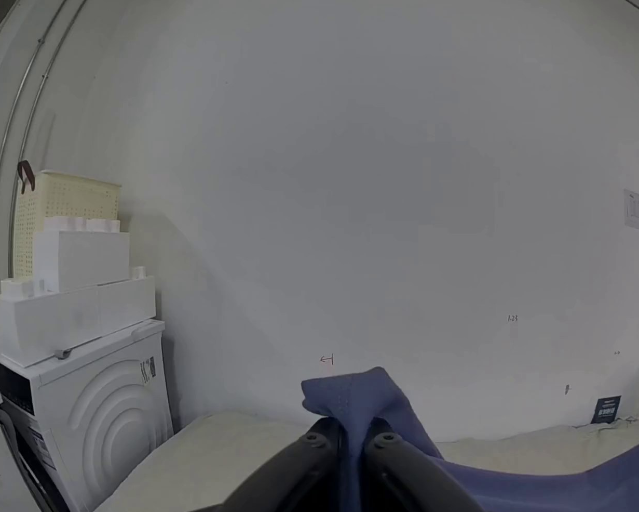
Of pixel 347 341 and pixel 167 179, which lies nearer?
pixel 347 341

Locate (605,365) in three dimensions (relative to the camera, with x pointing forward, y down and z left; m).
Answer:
(0.776, 0.429, -1.204)

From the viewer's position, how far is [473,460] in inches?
27.83

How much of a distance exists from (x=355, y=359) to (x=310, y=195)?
0.580 meters

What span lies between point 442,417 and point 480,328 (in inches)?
14.03

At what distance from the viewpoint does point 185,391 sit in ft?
3.493

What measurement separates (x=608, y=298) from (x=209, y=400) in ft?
5.555

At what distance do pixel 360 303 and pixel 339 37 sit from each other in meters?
1.031

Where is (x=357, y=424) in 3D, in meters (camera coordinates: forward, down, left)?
(0.093, 0.060, -0.013)

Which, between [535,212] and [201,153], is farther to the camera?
[201,153]

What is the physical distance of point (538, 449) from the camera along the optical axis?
68.1 cm

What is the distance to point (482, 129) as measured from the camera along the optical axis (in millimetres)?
893

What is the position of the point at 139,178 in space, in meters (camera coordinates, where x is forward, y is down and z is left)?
(1.114, -0.352, 0.778)

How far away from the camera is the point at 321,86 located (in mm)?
982

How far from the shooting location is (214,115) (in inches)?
41.43

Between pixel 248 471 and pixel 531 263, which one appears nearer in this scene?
pixel 248 471

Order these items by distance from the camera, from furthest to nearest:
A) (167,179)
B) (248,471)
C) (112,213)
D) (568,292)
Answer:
(167,179)
(112,213)
(568,292)
(248,471)

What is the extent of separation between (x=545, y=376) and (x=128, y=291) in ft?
5.045

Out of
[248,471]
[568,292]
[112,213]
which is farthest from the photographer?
[112,213]

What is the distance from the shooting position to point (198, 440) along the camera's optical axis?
0.773 m

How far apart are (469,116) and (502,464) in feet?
3.958

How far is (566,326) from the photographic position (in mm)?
826

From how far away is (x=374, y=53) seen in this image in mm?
951
